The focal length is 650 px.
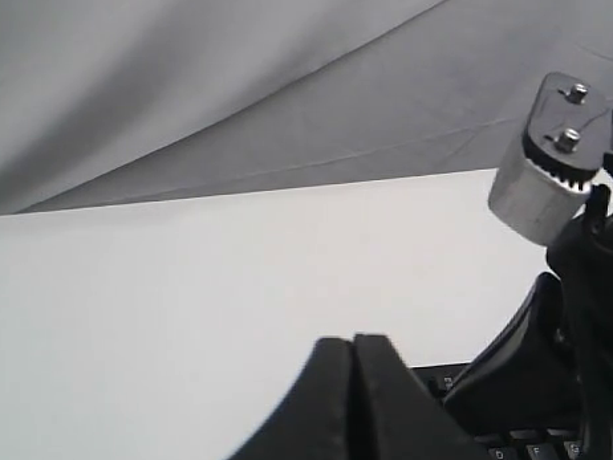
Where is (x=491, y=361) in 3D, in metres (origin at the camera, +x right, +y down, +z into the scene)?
(0.078, 0.056, 0.272)

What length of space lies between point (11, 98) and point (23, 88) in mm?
21

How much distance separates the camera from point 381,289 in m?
0.488

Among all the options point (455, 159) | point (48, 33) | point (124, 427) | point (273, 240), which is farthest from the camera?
point (455, 159)

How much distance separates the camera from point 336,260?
1.721 feet

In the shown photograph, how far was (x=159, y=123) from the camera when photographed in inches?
37.14

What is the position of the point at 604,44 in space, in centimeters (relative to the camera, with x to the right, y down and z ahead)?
(43.9, -27.3, 94.7)

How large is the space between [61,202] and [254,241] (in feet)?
1.730

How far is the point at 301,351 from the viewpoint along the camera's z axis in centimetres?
42.7

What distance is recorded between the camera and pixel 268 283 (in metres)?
0.504

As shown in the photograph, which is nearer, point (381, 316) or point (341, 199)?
point (381, 316)

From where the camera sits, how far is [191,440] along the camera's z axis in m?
0.376

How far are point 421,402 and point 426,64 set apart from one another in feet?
2.996

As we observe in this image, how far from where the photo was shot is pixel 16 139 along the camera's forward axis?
89.9cm

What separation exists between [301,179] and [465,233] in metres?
0.506

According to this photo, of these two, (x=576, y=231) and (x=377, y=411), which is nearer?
(x=377, y=411)

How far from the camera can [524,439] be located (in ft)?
1.061

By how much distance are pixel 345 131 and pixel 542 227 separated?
0.807 metres

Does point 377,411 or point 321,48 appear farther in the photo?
point 321,48

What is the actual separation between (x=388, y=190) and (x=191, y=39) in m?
0.400

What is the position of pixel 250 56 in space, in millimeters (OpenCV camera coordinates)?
(-76, -236, 899)

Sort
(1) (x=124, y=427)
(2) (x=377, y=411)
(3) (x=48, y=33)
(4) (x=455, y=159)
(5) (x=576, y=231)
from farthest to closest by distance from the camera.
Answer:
(4) (x=455, y=159)
(3) (x=48, y=33)
(1) (x=124, y=427)
(5) (x=576, y=231)
(2) (x=377, y=411)

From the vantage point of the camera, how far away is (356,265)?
1.692 ft
